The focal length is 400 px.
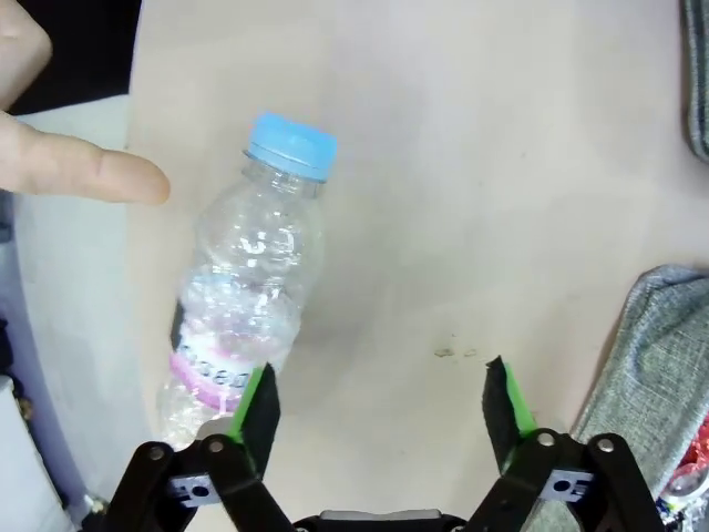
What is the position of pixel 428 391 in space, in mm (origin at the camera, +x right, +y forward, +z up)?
(37, 206, -63)

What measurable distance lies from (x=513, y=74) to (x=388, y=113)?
0.06 m

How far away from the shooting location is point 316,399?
0.21 m

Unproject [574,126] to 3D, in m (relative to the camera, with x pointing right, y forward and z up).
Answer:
(0.100, 0.159, 0.068)

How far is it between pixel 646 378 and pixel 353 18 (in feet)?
0.72

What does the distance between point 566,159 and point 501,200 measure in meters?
0.04

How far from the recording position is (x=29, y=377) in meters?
1.29

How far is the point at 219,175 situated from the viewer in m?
0.17

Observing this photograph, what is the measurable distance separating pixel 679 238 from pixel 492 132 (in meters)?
0.13

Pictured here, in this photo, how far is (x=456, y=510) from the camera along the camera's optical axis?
0.24 m

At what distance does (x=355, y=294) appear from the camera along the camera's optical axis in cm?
18.7

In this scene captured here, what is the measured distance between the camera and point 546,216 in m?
0.17

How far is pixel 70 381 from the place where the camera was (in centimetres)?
129.2

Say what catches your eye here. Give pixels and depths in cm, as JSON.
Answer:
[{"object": "bottle", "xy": [250, 283], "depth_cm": 15.2}]

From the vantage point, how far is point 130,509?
6.9 centimetres

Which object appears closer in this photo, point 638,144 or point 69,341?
point 638,144

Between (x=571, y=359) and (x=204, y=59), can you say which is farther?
(x=571, y=359)

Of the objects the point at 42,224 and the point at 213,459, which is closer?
the point at 213,459
